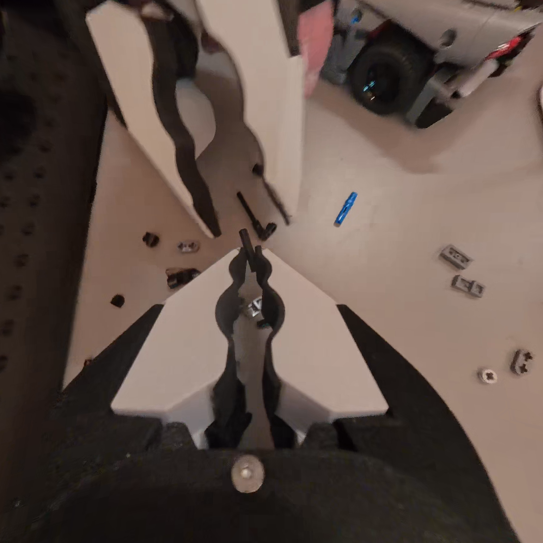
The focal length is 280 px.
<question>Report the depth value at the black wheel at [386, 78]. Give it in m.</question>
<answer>Approximately 0.199 m.</answer>
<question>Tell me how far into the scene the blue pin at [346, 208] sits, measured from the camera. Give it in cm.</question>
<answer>I'd say 19.6 cm.</answer>
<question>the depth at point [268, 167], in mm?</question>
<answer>It's about 121 mm away.</answer>
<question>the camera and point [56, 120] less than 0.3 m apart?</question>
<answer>Yes.</answer>
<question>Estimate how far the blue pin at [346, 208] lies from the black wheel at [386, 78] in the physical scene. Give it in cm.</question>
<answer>Close to 9.1 cm.</answer>
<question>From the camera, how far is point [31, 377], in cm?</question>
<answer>Point [31, 377] sits about 16.0 cm away.</answer>
